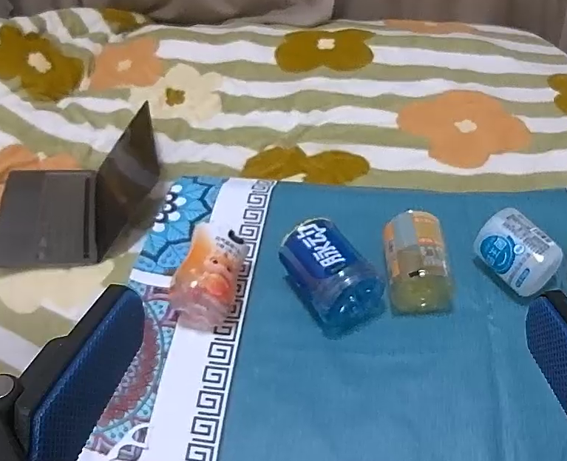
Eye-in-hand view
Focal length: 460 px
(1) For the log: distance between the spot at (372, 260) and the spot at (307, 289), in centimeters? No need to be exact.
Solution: My estimate is 10 centimeters.
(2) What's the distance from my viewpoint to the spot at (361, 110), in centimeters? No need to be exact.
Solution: Maybe 97 centimeters.
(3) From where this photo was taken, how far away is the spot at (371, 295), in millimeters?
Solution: I'd say 402 millimeters.
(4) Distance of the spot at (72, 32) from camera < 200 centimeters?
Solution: Yep.
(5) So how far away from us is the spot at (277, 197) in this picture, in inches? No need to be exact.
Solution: Roughly 21 inches from the viewpoint.
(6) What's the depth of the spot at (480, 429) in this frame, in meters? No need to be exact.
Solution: I'd estimate 0.33 meters.
